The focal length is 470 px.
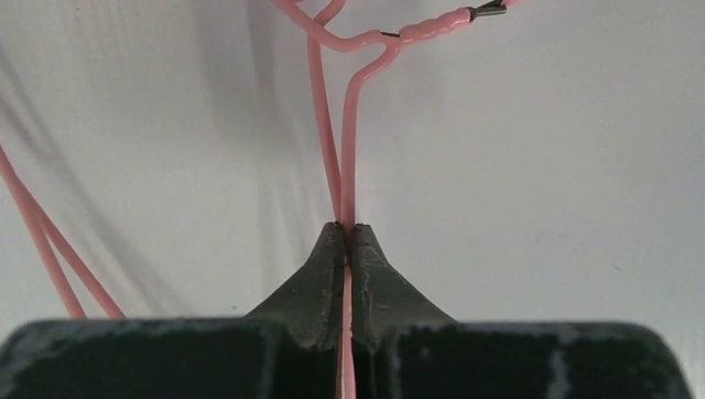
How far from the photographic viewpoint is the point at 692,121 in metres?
0.169

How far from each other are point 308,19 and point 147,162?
0.080 meters

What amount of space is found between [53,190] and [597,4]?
8.27 inches

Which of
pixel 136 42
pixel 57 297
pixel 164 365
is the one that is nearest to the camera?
pixel 164 365

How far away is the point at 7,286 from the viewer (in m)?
0.187

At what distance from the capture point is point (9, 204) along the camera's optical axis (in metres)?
0.180

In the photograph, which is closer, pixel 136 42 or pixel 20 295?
pixel 136 42

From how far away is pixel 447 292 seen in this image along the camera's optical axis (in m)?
0.185

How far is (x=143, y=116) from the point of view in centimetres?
17.2

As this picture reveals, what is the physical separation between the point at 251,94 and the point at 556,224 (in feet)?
0.405

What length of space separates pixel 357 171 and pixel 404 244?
0.033m

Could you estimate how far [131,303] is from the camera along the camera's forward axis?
188mm

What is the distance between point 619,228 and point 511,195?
1.72 inches

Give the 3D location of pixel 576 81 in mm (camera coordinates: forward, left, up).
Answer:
(167, -81, 43)

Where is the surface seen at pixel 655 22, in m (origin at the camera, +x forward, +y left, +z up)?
(0.162, -0.107, 0.062)

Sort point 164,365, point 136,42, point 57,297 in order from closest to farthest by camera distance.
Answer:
point 164,365 → point 136,42 → point 57,297

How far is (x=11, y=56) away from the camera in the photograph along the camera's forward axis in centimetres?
16.8

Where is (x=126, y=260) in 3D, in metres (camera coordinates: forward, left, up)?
(0.184, 0.088, -0.024)

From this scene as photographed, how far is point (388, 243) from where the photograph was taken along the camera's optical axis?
0.181 meters

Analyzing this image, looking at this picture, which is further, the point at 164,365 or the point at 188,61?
the point at 188,61

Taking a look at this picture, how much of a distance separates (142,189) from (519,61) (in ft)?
0.479

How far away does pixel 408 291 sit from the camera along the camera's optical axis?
0.305ft
